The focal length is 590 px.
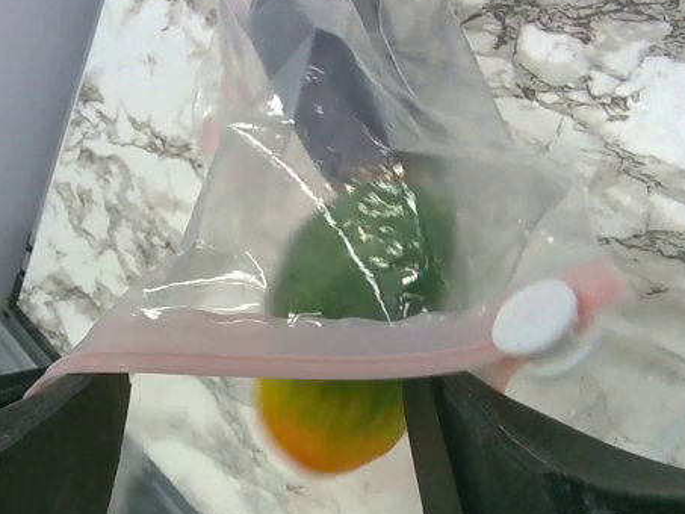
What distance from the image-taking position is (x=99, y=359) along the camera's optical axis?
4.76 inches

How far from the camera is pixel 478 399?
105 millimetres

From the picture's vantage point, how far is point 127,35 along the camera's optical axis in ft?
1.597

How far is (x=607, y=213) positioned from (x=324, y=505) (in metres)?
0.233

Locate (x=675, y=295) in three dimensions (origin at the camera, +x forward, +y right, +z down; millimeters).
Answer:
(268, 144, 17)

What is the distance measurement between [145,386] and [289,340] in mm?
384

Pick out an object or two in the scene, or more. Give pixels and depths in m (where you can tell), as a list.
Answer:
- zipper [288,351]: 0.113 m
- white slider [537,324]: 0.107 m
- green-and-orange mango [336,418]

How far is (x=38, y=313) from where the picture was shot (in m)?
0.550

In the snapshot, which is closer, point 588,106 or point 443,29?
point 588,106

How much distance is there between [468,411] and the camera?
0.332 feet

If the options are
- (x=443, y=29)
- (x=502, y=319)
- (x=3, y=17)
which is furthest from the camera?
(x=3, y=17)

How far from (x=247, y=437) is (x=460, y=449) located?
0.320m

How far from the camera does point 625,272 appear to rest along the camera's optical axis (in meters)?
0.279

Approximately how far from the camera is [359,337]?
0.114 meters

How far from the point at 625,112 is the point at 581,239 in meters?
0.060

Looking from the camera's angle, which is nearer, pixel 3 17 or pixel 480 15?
pixel 480 15

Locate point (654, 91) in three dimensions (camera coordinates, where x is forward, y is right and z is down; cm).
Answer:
(27.7, 13.8, -7.3)

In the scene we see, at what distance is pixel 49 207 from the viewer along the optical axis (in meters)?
0.545
